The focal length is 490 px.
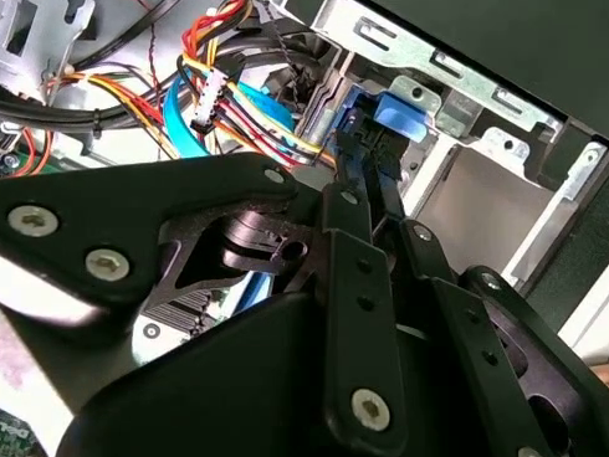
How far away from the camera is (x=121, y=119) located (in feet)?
0.830

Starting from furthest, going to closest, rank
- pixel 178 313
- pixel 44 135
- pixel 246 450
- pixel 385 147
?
pixel 178 313, pixel 44 135, pixel 385 147, pixel 246 450

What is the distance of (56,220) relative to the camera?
0.242 ft

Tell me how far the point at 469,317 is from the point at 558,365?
0.079ft

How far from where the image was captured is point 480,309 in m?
0.097

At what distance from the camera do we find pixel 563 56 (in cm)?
13.5

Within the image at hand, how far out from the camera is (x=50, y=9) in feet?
0.762

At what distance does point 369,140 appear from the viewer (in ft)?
0.535

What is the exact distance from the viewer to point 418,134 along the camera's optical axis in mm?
155

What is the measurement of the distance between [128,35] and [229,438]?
280mm

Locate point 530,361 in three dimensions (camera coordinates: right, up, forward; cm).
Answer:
(4.9, -2.9, 10.5)

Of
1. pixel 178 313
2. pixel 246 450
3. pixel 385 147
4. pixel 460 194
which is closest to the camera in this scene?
pixel 246 450

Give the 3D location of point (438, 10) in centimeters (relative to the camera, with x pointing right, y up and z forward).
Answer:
(3.7, 6.0, 13.0)

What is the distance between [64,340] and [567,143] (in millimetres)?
145

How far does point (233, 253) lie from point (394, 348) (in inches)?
1.95

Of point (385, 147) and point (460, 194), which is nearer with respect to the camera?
point (385, 147)

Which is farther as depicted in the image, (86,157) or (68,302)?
(86,157)

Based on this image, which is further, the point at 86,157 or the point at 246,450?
the point at 86,157

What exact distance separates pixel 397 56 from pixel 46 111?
0.584 feet

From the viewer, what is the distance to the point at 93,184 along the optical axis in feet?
0.275

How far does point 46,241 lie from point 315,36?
203 mm

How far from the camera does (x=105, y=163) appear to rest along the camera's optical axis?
0.314 meters

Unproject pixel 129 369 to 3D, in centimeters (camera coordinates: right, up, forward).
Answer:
(-2.4, -1.9, 7.0)
